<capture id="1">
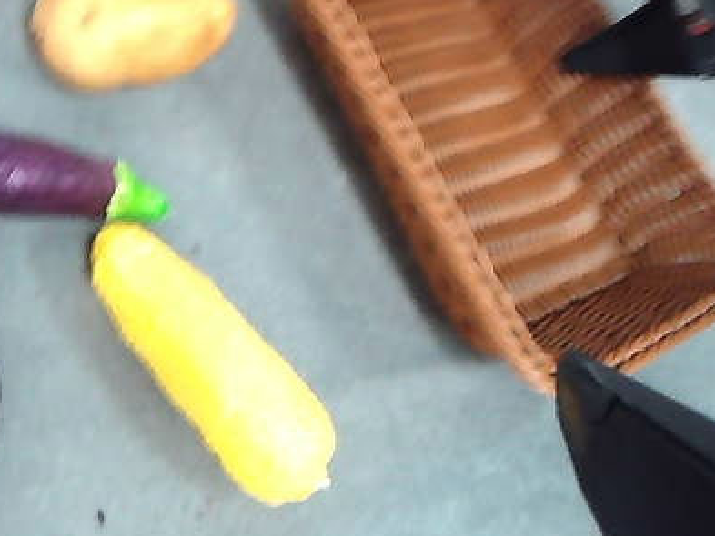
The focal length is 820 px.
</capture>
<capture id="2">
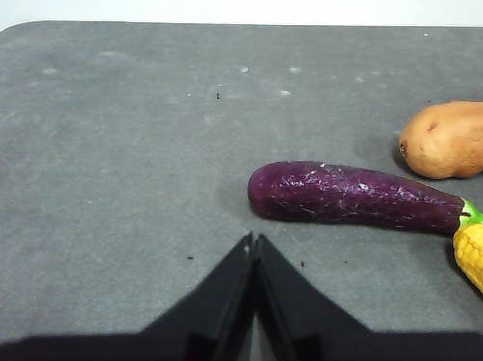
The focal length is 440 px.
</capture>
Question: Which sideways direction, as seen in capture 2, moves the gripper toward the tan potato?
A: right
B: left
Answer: A

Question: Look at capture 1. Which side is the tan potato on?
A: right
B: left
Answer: B

